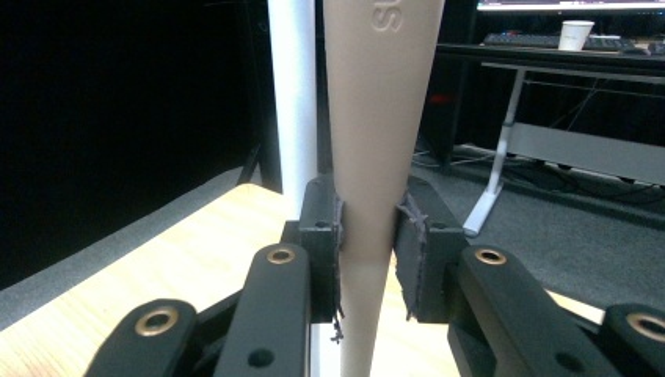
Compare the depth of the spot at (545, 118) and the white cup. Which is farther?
The spot at (545, 118).
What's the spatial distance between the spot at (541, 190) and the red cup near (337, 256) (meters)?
Not in view.
